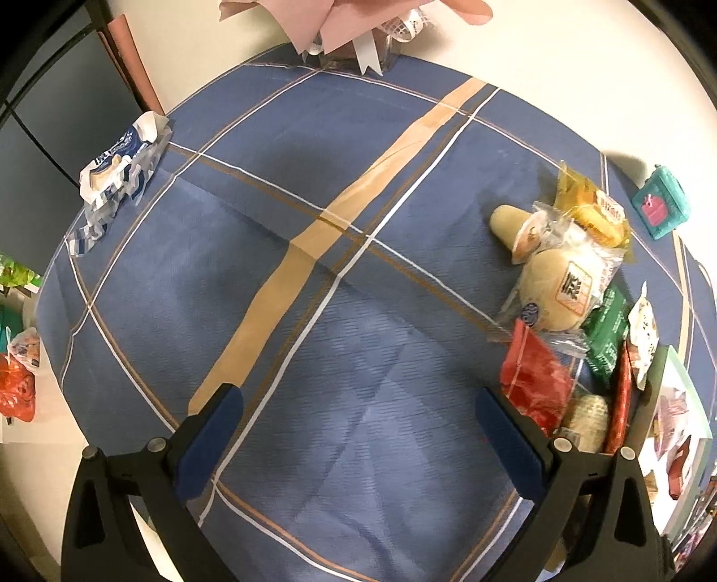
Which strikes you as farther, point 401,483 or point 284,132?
point 284,132

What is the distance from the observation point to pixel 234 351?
0.173m

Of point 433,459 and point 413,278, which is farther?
point 413,278

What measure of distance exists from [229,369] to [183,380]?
4.1cm

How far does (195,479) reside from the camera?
6.0 cm

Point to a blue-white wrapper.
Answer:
(116, 174)

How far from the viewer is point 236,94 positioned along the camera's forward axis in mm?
283

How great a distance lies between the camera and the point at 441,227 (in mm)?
197

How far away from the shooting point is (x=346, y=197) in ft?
0.682

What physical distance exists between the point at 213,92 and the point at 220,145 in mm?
189

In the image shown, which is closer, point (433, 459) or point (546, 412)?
point (546, 412)

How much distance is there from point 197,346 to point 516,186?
0.305 meters

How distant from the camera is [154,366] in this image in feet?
0.559

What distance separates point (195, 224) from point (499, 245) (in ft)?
0.844

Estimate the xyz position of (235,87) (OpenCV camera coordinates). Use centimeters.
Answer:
(-18.6, -33.8, 29.2)

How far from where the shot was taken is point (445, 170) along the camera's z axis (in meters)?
0.216

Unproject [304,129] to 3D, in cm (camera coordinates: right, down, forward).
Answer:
(-5.5, -18.6, 24.0)

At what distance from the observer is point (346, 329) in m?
0.176
